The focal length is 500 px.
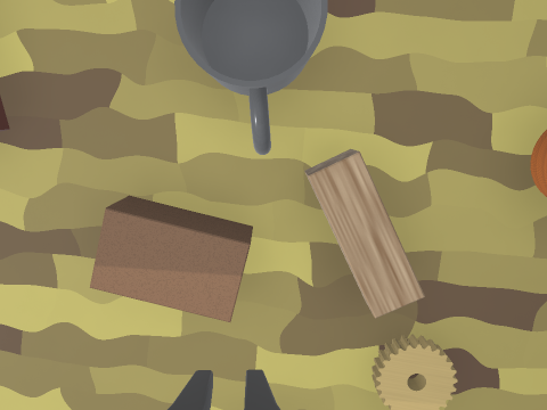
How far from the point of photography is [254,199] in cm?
34.4

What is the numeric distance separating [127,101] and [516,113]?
26.0 centimetres

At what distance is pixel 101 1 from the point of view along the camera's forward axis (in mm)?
322

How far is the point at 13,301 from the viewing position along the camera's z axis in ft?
1.162

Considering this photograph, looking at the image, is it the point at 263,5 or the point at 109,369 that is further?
the point at 109,369

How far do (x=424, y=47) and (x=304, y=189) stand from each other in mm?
121

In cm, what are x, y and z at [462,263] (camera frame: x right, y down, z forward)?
(13.1, 4.1, 35.3)

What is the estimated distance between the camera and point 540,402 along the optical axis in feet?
1.216

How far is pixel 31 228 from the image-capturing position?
34.6 centimetres

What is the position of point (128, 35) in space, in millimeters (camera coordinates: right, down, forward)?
(-96, -112, 325)

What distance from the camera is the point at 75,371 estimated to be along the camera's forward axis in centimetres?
36.3

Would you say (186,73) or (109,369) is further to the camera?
(109,369)

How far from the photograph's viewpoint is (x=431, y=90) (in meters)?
0.334

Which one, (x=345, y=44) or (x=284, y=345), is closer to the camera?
(x=345, y=44)

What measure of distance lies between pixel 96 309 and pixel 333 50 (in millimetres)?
245

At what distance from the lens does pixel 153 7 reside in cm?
32.3

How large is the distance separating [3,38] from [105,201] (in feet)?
0.416
